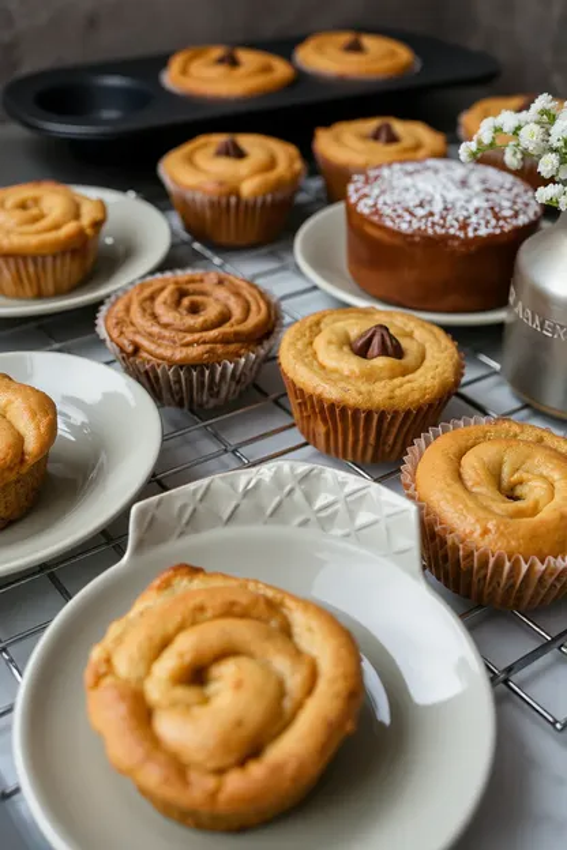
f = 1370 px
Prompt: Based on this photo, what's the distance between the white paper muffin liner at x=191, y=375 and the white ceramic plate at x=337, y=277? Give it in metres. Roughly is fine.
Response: About 0.12 m.

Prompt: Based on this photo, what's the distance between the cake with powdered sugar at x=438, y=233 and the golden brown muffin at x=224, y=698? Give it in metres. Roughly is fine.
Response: About 0.25 m.

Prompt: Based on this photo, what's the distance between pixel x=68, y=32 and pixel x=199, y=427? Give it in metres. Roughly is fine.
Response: About 0.35 m.

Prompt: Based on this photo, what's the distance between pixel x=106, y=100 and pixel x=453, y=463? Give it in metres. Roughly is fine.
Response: About 0.37 m.

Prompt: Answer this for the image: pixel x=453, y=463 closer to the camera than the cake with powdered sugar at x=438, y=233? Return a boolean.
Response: True

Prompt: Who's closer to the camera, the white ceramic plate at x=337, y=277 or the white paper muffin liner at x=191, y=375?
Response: Looks like the white paper muffin liner.

